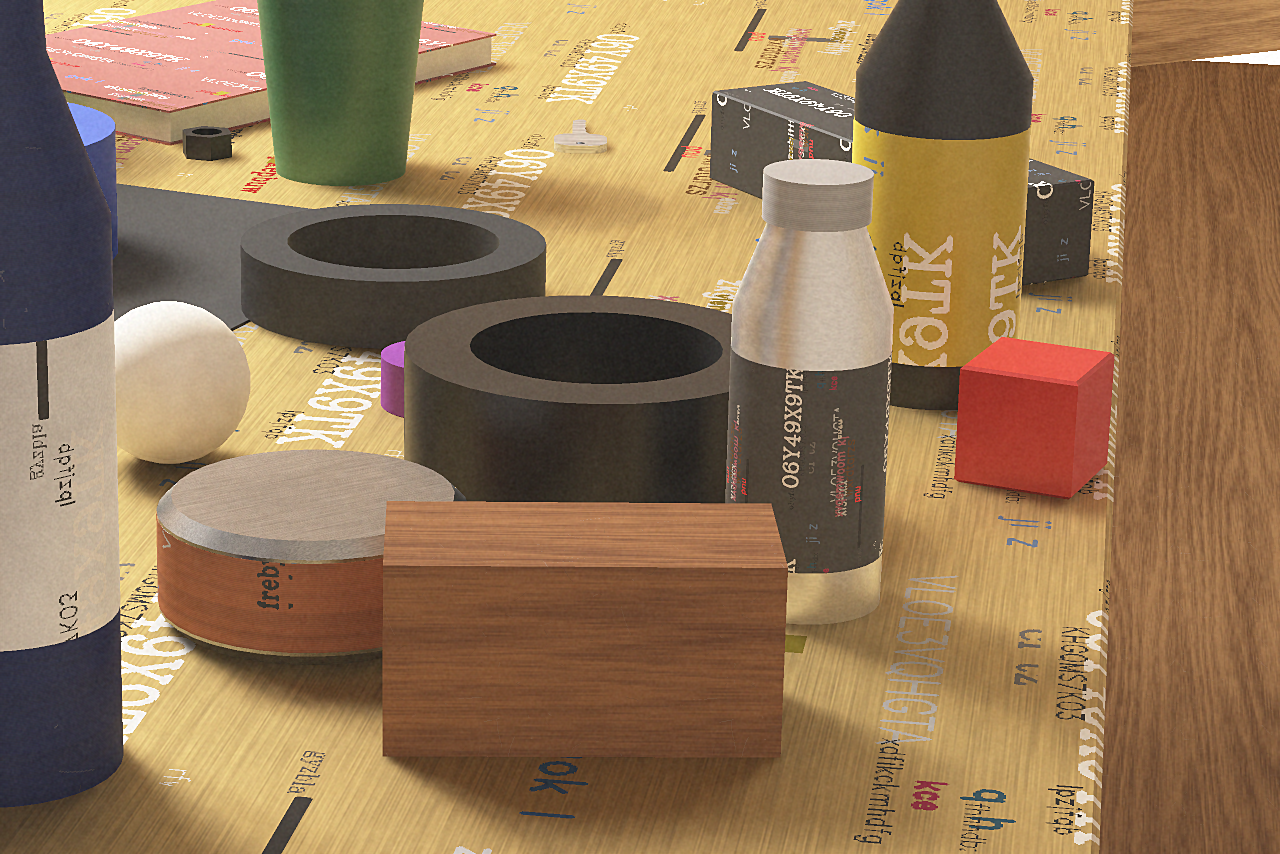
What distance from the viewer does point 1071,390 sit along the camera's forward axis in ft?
3.479

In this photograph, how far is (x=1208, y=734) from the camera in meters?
2.925

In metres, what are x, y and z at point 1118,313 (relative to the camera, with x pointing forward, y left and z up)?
(1.279, -0.175, 0.042)

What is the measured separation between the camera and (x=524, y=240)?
1.254m

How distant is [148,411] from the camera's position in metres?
1.056

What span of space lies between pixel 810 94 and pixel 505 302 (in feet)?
1.251

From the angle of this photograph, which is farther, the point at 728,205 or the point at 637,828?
the point at 728,205

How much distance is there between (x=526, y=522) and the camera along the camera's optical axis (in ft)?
2.908

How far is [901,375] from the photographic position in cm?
115.5

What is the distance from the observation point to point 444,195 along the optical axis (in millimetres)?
1419

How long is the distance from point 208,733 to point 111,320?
0.117 meters

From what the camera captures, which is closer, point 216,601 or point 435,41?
point 216,601

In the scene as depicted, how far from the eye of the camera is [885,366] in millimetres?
954

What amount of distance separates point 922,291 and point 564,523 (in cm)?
28.9

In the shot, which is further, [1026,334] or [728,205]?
[728,205]

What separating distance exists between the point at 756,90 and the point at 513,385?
0.465 metres

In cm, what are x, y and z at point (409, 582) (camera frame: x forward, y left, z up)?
(85.5, 5.6, -3.8)

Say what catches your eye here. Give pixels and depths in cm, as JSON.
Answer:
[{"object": "cube", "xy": [1034, 417], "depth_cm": 106.8}]
